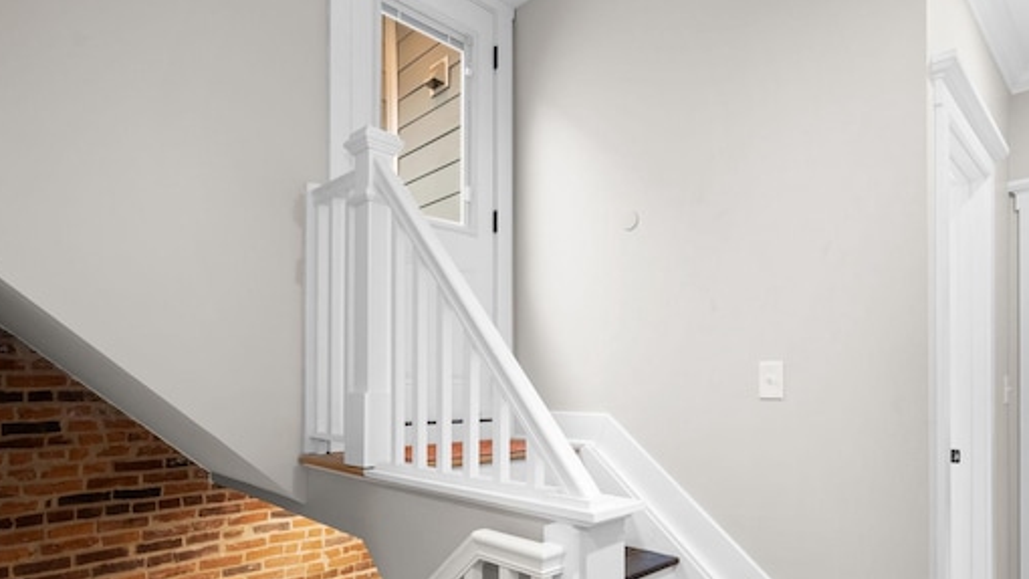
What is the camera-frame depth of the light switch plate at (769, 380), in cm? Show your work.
Edges: (771, 360), (771, 400)
Physical size parallel to the image plane: about 13.8 cm
Apparent size = 400 - 360 = 40 px
Focal length: about 610 px
Distance from the camera = focal length * physical size / apparent size = 610 * 13.8 / 40 = 210.4 cm
